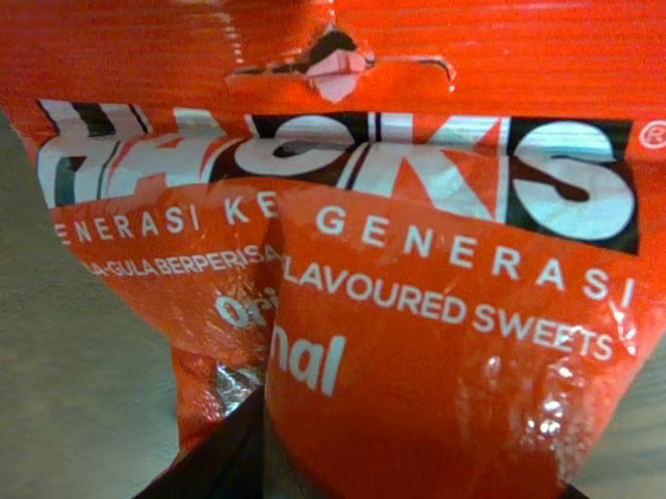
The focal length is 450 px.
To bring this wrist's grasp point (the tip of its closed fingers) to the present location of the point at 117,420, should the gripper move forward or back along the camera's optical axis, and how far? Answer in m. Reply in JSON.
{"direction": "forward", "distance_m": 0.049}

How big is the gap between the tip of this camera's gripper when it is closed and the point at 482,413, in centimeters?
3.9

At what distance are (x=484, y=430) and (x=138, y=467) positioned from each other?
129 mm

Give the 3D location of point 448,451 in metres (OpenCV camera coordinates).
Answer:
(0.016, 0.028, 0.061)

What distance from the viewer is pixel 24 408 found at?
0.506ft

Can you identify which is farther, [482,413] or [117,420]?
[117,420]

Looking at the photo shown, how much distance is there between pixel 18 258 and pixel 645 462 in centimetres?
17.0

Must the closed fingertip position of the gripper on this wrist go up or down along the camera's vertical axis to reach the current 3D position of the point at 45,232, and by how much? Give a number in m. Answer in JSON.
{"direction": "up", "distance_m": 0.039}

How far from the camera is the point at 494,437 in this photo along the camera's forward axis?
0.06m

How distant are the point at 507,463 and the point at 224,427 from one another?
0.146 feet

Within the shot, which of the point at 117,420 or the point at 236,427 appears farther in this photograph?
the point at 117,420

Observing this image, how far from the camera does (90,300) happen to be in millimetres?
130

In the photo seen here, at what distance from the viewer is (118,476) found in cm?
15.2

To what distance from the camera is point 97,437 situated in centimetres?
14.9

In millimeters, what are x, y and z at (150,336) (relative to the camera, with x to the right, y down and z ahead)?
(-50, 24, 128)

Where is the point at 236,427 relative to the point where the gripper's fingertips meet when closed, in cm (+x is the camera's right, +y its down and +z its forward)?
(-2.2, -0.5, -1.9)

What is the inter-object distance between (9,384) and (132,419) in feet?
0.15

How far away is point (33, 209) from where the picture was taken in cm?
12.5

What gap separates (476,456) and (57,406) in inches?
5.55

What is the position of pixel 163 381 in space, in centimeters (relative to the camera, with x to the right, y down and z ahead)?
(-4.8, 3.8, 13.2)

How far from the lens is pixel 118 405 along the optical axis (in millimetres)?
141

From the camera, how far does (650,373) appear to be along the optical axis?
91mm

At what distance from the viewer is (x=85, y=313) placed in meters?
0.13

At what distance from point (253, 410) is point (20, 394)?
11.3 cm
